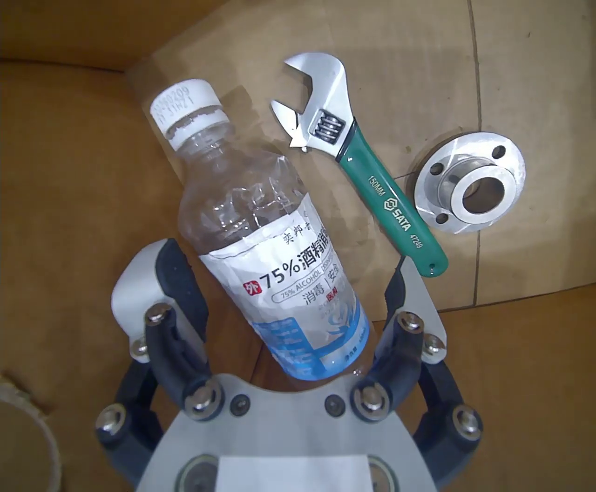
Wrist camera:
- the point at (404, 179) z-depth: 14 centimetres
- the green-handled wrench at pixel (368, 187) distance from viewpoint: 14 centimetres
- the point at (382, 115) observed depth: 13 centimetres
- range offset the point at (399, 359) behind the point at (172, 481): 2 centimetres
